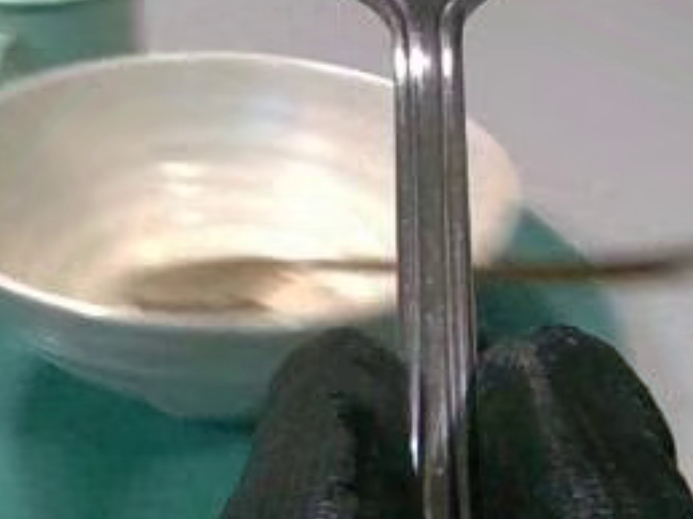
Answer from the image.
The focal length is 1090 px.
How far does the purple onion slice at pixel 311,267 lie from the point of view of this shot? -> I don't see a purple onion slice.
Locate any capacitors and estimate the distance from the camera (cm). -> This photo doesn't show any capacitors.
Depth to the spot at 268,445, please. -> Maybe 7.6 centimeters.
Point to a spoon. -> 306,282
